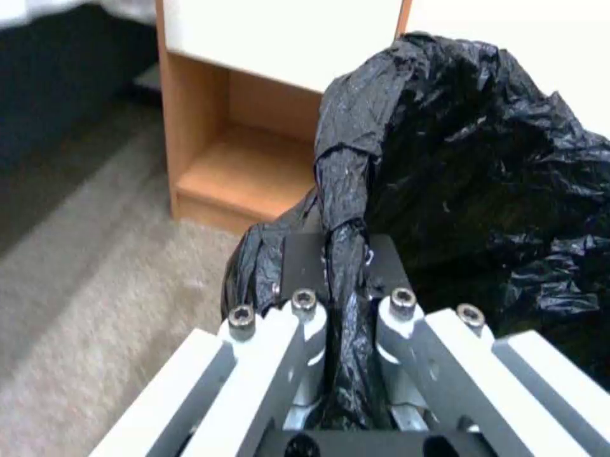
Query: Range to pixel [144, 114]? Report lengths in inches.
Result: 38.1 inches
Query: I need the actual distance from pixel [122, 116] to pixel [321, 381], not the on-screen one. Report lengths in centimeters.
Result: 104.7 centimeters
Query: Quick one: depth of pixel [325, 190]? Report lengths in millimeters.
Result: 113 millimeters
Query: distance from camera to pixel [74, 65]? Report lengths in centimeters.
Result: 49.4 centimeters
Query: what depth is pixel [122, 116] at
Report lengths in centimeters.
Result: 93.4 centimeters
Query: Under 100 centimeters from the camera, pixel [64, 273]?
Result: Yep
